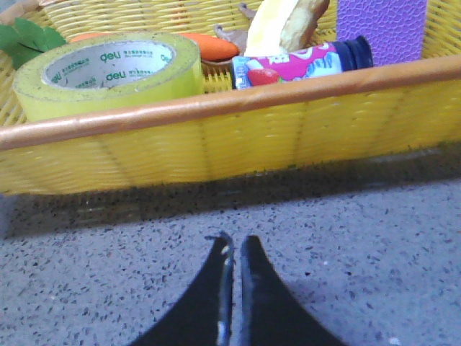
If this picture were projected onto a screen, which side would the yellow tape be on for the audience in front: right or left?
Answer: left
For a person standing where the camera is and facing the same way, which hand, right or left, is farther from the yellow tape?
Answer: right
